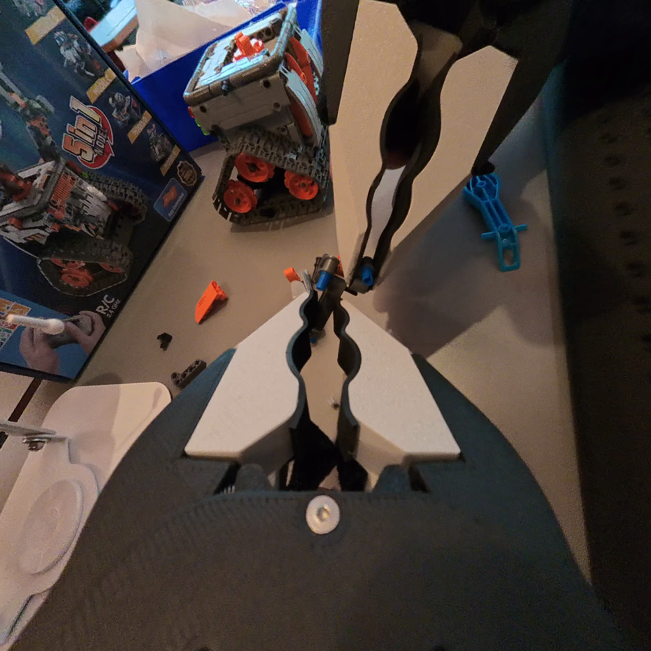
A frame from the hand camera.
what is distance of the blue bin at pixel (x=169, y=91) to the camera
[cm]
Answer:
37.1cm
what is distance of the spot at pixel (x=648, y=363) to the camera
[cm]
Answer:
13.0cm
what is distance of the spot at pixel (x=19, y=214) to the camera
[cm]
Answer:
24.6cm
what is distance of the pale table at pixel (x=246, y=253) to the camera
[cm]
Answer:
29.6cm
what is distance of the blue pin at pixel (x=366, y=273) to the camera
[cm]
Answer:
12.6cm
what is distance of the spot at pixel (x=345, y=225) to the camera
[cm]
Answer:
12.2cm
